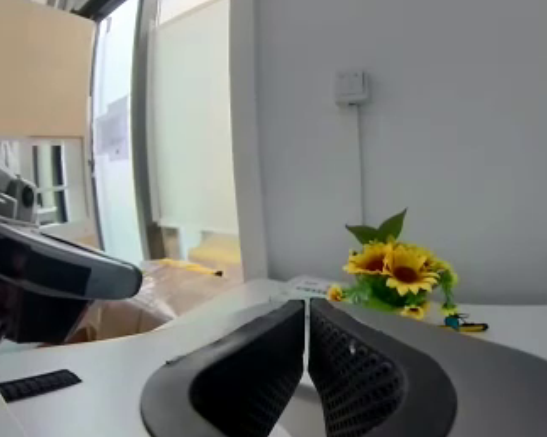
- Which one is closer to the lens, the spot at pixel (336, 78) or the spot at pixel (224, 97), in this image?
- the spot at pixel (336, 78)
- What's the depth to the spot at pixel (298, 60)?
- 61.4 cm
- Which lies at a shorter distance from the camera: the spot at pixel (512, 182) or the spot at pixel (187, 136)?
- the spot at pixel (512, 182)
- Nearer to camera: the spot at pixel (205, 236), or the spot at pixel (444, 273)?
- the spot at pixel (444, 273)
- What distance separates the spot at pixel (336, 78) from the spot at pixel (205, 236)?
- 118.4 cm
